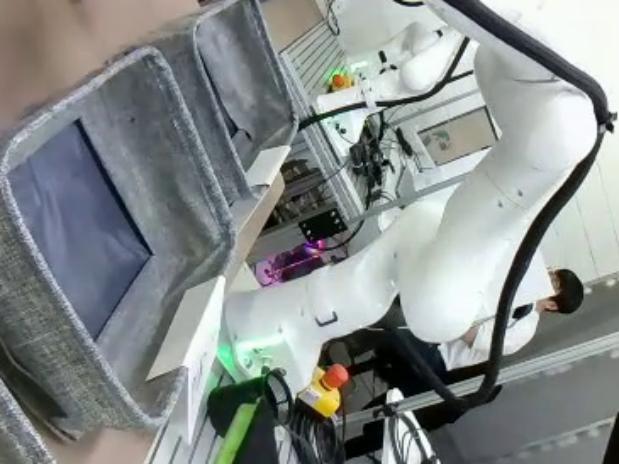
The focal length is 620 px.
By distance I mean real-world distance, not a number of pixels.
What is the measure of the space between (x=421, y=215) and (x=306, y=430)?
462 millimetres

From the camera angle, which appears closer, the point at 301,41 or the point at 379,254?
the point at 379,254

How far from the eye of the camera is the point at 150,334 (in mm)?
551

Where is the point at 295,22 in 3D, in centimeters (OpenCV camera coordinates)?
(-6.4, -76.3, 216.5)

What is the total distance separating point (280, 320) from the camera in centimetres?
95.4

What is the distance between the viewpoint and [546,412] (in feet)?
11.419

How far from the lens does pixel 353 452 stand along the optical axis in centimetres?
130.2

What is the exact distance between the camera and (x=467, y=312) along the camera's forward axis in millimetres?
835

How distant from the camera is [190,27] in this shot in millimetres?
631

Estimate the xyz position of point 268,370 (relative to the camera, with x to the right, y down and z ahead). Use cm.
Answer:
(-6.9, 22.1, 97.6)

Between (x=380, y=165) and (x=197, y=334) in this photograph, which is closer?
(x=197, y=334)

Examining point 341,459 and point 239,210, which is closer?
point 239,210

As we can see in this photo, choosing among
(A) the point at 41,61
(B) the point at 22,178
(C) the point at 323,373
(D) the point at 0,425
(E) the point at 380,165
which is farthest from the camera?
(E) the point at 380,165

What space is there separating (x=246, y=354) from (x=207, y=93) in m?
0.463

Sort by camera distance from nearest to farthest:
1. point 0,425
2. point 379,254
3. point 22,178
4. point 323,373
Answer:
point 0,425 < point 22,178 < point 379,254 < point 323,373

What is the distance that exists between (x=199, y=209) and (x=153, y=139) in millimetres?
86

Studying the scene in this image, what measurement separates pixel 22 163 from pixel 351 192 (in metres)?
1.722

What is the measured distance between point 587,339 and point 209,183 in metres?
3.814

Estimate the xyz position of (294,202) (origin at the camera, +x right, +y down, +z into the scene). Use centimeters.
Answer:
(-6.0, -11.4, 236.5)

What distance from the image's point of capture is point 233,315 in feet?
3.261

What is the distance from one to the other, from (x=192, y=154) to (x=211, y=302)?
0.494 ft

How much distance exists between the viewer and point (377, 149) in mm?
2583

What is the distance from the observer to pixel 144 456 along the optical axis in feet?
1.771
